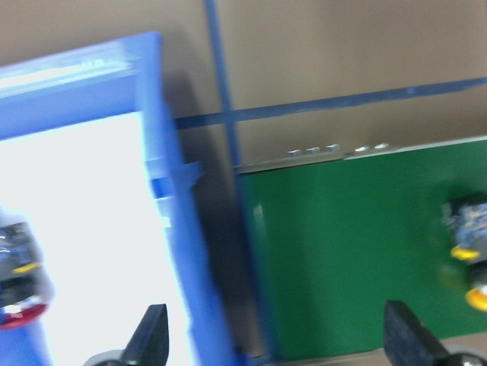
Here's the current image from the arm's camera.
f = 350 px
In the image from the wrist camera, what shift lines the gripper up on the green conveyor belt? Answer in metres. right: 0.062 m, up: 0.008 m
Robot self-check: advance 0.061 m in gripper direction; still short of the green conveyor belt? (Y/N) Y
